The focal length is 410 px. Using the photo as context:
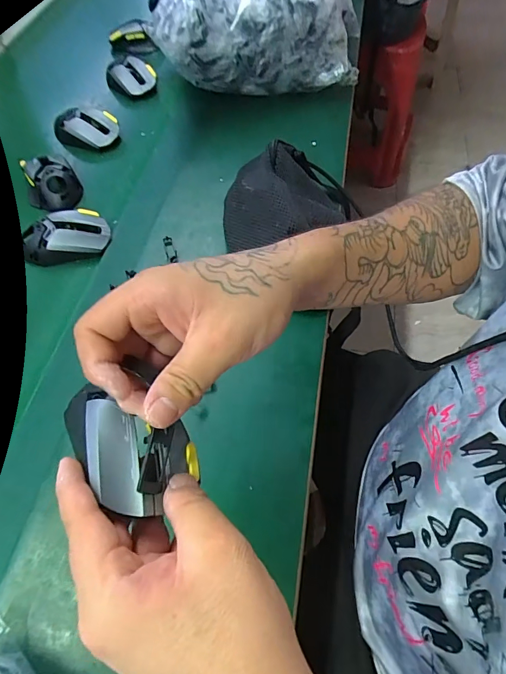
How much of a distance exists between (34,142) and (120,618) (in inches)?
37.34

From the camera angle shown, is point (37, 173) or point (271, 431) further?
point (37, 173)

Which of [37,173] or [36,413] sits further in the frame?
[37,173]

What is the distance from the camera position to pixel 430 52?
68.69 inches

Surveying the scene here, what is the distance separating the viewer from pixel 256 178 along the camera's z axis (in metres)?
0.491

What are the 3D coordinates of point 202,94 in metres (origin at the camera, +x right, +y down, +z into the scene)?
(-0.087, -0.419, 0.700)

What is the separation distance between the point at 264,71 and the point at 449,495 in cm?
64.0

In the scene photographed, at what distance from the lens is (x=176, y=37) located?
556 millimetres

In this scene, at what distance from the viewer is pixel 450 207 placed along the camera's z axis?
1.078 feet

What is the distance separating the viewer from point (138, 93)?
687mm

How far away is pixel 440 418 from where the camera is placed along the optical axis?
32.1cm

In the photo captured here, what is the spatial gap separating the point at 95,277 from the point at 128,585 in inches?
16.49

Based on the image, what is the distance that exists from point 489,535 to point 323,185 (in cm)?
46.9

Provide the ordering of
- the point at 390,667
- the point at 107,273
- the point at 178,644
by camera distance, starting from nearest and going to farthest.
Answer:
the point at 178,644, the point at 390,667, the point at 107,273

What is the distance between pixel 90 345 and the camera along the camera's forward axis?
21.5 centimetres

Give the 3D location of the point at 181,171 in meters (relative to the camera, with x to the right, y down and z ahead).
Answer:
(-0.109, -0.251, 0.614)

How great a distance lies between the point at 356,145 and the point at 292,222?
3.418 feet

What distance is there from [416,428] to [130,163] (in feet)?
1.779

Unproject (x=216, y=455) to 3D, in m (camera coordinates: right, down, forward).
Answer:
(-0.035, 0.116, 0.398)

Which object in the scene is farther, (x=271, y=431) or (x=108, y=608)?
(x=271, y=431)

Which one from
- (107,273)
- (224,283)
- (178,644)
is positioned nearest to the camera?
(178,644)

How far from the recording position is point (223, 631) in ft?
0.542

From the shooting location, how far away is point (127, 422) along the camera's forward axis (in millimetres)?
240
